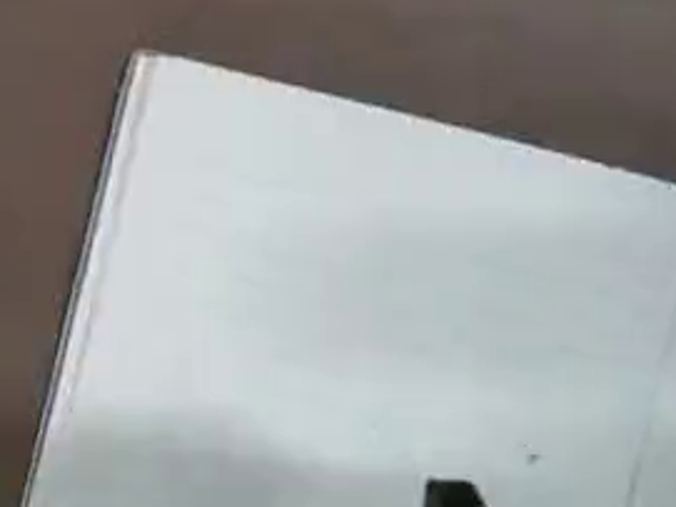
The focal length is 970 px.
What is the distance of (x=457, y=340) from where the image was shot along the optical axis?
0.788 feet

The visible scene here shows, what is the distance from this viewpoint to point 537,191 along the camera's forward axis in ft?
0.782

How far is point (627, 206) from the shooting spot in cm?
24.3

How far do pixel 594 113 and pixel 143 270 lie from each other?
11.8 centimetres

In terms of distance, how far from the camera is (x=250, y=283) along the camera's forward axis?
0.758 feet

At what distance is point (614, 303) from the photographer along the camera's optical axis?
246 mm

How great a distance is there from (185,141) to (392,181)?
1.96 inches

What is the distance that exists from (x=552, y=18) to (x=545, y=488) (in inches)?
4.52

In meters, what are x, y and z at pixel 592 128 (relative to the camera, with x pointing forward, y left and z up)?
(0.250, -0.062, 0.032)

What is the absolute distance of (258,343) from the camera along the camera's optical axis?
0.233 meters

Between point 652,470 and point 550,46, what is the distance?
10.7cm

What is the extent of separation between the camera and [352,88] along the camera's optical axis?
23.7cm

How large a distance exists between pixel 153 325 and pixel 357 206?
0.056 metres

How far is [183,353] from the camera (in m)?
0.231

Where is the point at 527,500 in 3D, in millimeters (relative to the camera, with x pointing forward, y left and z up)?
(248, -45, -59)

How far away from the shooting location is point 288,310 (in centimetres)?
23.3

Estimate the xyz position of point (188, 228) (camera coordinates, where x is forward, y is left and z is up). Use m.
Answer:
(0.227, 0.036, 0.006)

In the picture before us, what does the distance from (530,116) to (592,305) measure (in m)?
0.048
